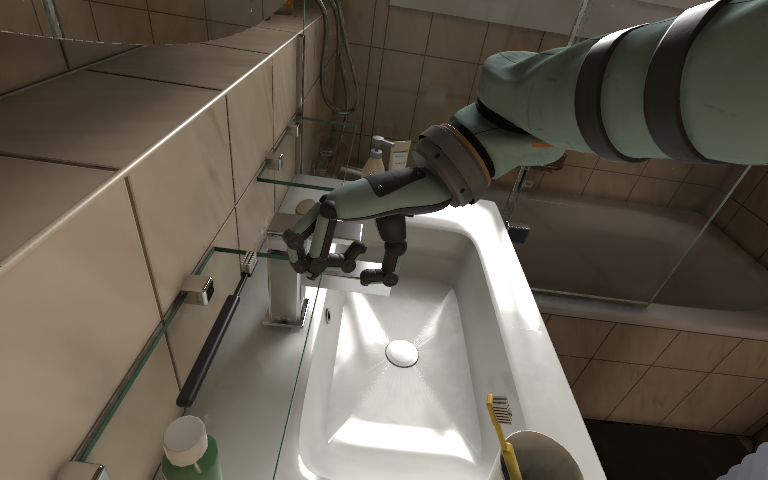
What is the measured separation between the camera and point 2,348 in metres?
0.203

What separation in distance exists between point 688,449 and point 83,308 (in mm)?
1848

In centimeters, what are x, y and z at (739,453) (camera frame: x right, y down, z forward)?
(126.7, 76.1, 142.4)

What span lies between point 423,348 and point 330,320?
0.175m

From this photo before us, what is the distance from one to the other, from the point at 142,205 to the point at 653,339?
1382mm

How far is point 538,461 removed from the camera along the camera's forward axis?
0.399 m

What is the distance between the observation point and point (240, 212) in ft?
1.870

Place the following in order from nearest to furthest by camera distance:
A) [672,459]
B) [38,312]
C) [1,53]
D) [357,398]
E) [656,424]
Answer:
[38,312], [1,53], [357,398], [672,459], [656,424]

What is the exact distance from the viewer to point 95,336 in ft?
0.911

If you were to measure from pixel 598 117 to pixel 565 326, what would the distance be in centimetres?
111.3

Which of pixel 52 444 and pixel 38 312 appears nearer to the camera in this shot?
pixel 38 312

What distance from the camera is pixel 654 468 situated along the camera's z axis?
4.380ft

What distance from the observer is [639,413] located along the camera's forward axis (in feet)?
4.697

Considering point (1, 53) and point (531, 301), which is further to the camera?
point (531, 301)

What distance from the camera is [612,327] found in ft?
3.876

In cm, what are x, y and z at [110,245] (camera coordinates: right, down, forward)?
(-19.2, 0.4, 28.1)

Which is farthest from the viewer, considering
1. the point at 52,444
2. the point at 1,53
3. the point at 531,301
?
the point at 531,301

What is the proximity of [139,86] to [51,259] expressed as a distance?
27.5 cm

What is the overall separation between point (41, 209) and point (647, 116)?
33.0 centimetres

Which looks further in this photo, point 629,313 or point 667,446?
point 667,446

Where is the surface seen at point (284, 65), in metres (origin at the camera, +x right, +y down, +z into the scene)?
(-0.178, -0.311, 0.713)

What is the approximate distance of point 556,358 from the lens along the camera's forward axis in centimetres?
59.8

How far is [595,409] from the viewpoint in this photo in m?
1.424
